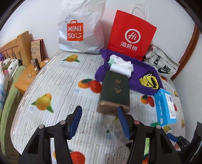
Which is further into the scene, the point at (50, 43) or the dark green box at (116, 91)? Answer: The point at (50, 43).
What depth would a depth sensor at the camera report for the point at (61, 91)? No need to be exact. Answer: 23 cm.
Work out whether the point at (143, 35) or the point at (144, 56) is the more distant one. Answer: The point at (144, 56).
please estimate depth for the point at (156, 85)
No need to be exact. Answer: 31 cm.
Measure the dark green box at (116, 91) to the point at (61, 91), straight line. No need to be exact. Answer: 17 cm.
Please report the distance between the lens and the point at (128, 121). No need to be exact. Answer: 8 cm.
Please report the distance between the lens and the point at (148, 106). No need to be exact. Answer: 26 cm.
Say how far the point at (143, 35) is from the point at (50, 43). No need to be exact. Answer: 68 cm.
